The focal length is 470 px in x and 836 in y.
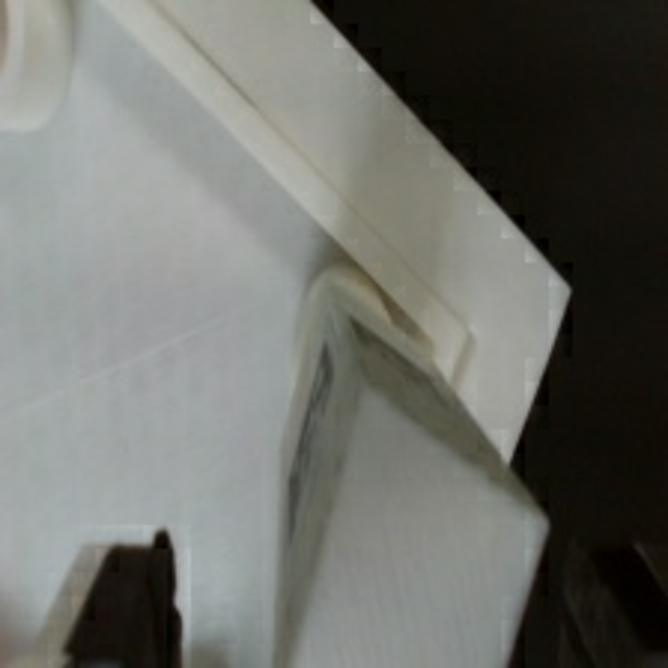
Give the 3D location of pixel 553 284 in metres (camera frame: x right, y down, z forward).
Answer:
(0.061, -0.007, 0.135)

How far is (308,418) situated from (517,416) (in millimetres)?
70

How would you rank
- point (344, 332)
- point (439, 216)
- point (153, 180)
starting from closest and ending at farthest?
point (344, 332)
point (439, 216)
point (153, 180)

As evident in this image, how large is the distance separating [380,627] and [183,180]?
0.365 ft

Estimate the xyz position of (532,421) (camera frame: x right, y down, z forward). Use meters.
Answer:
(0.069, 0.019, 0.168)

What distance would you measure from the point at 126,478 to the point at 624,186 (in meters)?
0.178

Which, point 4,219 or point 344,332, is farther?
point 4,219

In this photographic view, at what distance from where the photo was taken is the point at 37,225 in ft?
0.495

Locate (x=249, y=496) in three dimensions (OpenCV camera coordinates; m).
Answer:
(-0.032, 0.033, 0.166)

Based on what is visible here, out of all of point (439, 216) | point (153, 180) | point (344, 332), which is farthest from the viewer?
point (153, 180)

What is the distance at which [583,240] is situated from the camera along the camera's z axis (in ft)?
0.525

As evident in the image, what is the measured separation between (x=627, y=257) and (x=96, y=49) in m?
0.177

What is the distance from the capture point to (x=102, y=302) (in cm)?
15.5

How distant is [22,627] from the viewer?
6.63 inches

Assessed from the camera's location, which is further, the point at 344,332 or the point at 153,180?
the point at 153,180

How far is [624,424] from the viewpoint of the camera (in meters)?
0.169

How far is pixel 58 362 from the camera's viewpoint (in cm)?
15.7

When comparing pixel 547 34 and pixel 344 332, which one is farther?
pixel 547 34

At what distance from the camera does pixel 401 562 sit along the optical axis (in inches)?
2.72

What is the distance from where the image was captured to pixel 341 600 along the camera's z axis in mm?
69

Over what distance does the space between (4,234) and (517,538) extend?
0.160 meters

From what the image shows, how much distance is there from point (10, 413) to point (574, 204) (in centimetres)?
19.3

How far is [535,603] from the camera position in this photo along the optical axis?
0.581ft
